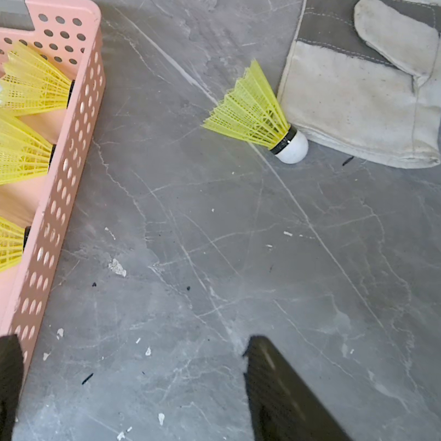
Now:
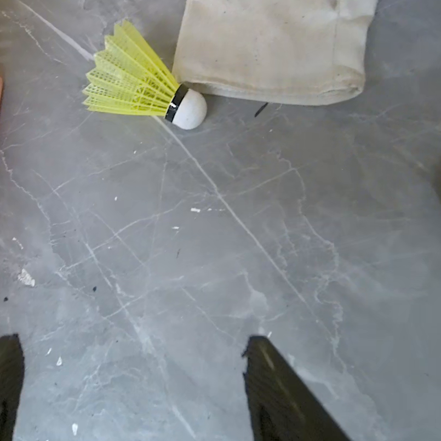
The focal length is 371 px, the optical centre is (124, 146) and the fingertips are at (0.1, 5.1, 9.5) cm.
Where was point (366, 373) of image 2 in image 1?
[433, 394]
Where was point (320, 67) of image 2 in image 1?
[401, 137]
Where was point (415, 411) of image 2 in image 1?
out of view
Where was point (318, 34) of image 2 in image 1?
[400, 111]
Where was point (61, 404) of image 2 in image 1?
[148, 393]
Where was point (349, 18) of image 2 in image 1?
[425, 105]
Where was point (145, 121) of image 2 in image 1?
[244, 148]
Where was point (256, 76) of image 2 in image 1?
[347, 133]
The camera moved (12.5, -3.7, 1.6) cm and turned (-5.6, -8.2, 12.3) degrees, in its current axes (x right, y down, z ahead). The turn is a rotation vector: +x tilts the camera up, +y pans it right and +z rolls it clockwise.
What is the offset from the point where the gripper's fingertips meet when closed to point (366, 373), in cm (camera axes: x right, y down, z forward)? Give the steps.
In image 1: (433, 394)
Lens distortion: small
With the camera's turn undone = (433, 394) rotated by (5.6, 8.2, -12.3) degrees = (564, 295)
Shift in x = 564 - 366 = 198 px
Pixels from centre = 564 - 124 = 440 px
Depth = (focal length * move right - pixels from centre * move ahead) / shift = (371 * 12.5 - 440 * 1.6) / 198 = (4637.5 - 704) / 198 = 3933.5 / 198 = 19.9 cm
Right of the camera ~ 13.0 cm
Down from the camera ~ 11.4 cm
Offset = (right, down, depth) - fingertips = (13.0, 11.4, 19.9) - (0.1, 5.1, 9.5) = (12.9, 6.3, 10.4) cm
Would closing now pinch that exact spot? no
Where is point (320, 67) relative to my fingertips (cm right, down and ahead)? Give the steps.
In image 1: (401, 137)
Lens distortion: small
With the camera's turn undone = (401, 137) rotated by (5.6, 8.2, -12.3) degrees = (485, 23)
Shift in x = 485 - 320 = 165 px
Pixels from centre = 485 - 124 = 361 px
Depth = (focal length * move right - pixels from centre * move ahead) / shift = (371 * 12.5 - 361 * 1.6) / 165 = (4637.5 - 577.6) / 165 = 4059.9 / 165 = 24.6 cm
Right of the camera ~ 13.0 cm
Down from the camera ~ -4.9 cm
Offset = (right, down, depth) - fingertips = (13.0, -4.9, 24.6) - (0.1, 5.1, 9.5) = (12.9, -10.0, 15.1) cm
Would closing now pinch that exact spot? no
